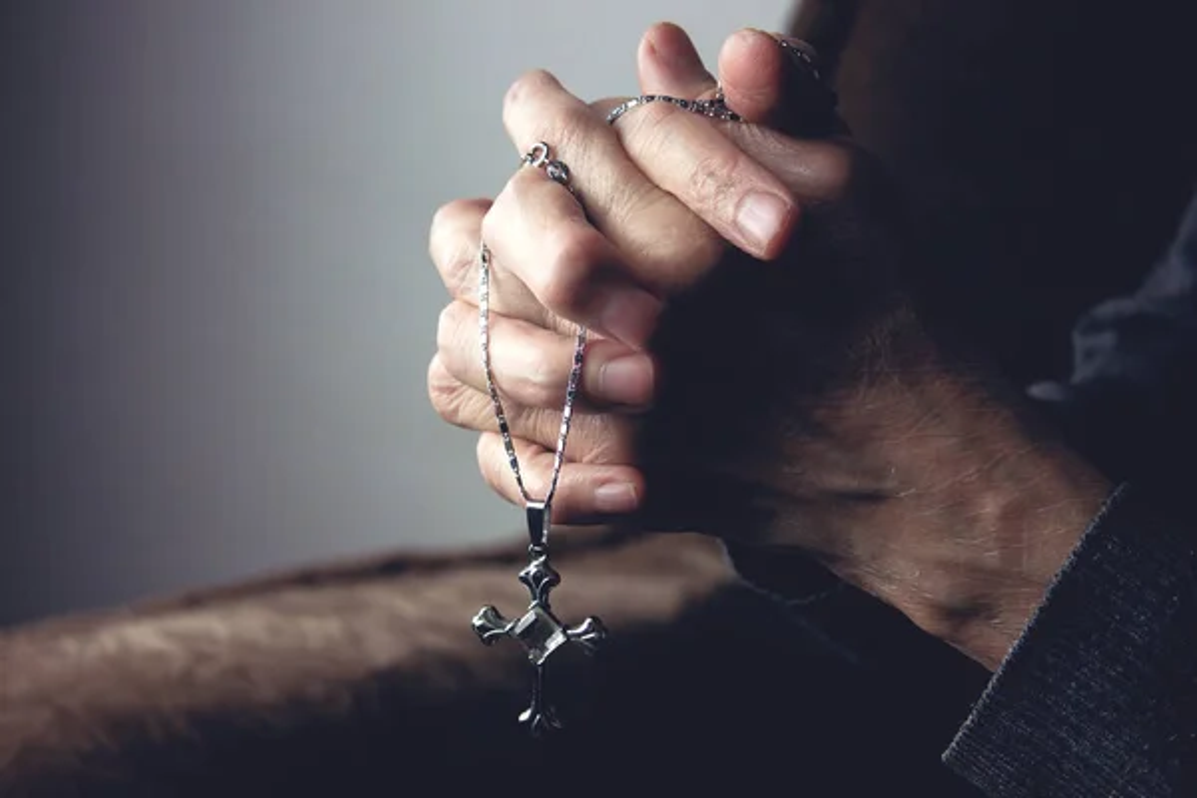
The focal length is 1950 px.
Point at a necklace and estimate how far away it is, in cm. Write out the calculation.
Location: (539, 511)
Opposite edges: (521, 721), (623, 104)
Size in the image = √((623 − 521)² + (721 − 104)²) = 625 px
Physical size ≈ 15.3 cm
Depth = focal length × physical size / size in the image = 1950 × 15.3 / 625 = 47.7 cm
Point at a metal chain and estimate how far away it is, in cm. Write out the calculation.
Location: (579, 342)
Opposite edges: (519, 493), (635, 98)
Size in the image = √((635 − 519)² + (493 − 98)²) = 412 px
Physical size ≈ 10.3 cm
Depth = focal length × physical size / size in the image = 1950 × 10.3 / 412 = 48.8 cm
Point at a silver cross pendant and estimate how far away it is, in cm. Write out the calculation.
Location: (539, 623)
Opposite edges: (535, 501), (543, 733)
Size in the image = √((543 − 535)² + (733 − 501)²) = 232 px
Physical size ≈ 5.6 cm
Depth = focal length × physical size / size in the image = 1950 × 5.6 / 232 = 47.1 cm
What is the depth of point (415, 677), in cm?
54.2
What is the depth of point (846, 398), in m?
0.47
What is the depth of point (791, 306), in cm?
46.6
